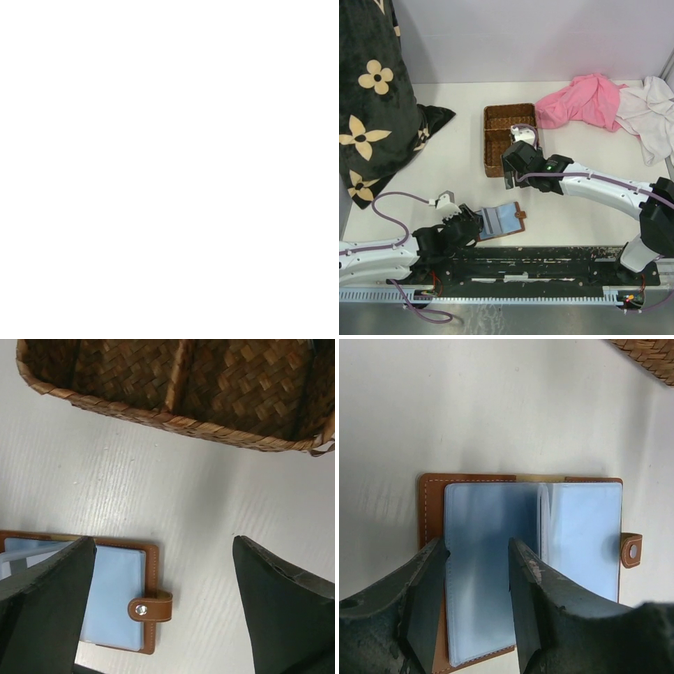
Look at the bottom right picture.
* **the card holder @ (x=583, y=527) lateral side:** Right.
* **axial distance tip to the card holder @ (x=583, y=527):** 3.1 centimetres.
